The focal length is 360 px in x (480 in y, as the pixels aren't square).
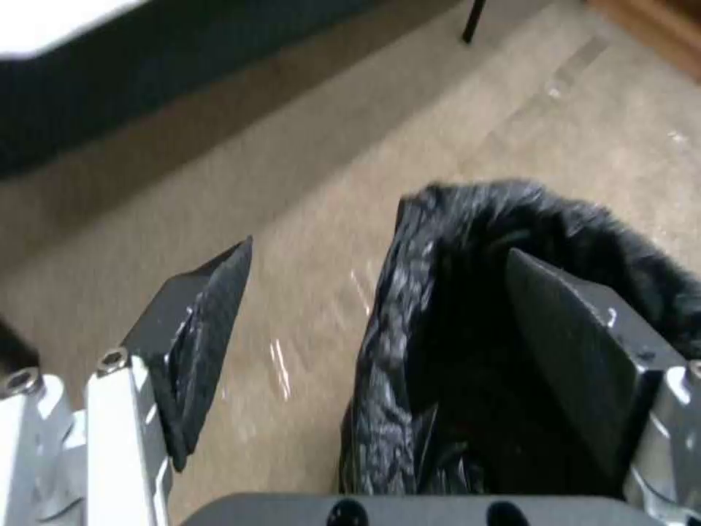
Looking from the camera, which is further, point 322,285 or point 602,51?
point 602,51

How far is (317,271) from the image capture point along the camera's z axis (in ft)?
1.715

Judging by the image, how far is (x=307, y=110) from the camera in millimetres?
667

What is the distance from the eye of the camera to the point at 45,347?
433mm

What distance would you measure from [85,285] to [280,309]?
0.258m

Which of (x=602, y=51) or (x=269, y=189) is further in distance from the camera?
(x=602, y=51)

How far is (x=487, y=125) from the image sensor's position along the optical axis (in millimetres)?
707

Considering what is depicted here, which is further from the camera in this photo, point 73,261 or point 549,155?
point 549,155

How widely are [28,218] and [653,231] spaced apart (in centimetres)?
104.3

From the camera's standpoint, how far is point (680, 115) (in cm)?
86.5

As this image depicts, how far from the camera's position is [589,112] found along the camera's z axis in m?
0.794

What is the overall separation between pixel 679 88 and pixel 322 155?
972 millimetres

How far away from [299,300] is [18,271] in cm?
37.2

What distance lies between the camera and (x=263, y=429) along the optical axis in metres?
0.427

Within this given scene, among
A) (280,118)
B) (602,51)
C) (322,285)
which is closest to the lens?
(322,285)

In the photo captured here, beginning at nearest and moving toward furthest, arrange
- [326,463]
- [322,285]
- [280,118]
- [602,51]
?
1. [326,463]
2. [322,285]
3. [280,118]
4. [602,51]

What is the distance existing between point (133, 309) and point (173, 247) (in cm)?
8.4

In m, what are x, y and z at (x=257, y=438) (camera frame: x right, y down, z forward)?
(-0.112, 0.153, 0.421)

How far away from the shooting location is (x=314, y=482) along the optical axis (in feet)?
1.366

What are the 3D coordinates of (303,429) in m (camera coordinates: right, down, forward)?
(-0.059, 0.148, 0.433)

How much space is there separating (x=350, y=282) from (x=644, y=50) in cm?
103.2

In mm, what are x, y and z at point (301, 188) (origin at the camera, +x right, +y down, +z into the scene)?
(-84, -95, 587)

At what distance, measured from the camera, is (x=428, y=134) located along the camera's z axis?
0.665 m
